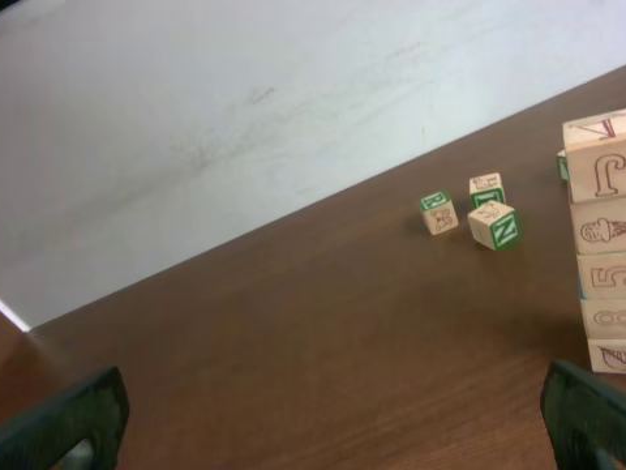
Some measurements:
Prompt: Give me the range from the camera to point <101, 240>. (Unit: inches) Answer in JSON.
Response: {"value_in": 25.6}

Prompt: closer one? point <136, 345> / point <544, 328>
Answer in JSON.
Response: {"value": "point <544, 328>"}

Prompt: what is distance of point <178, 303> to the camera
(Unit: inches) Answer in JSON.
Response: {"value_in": 22.2}

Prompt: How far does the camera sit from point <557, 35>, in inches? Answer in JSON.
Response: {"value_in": 21.4}

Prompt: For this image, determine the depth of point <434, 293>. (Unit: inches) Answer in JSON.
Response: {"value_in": 14.3}

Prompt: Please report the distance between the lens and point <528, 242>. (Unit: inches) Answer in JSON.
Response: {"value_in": 14.3}

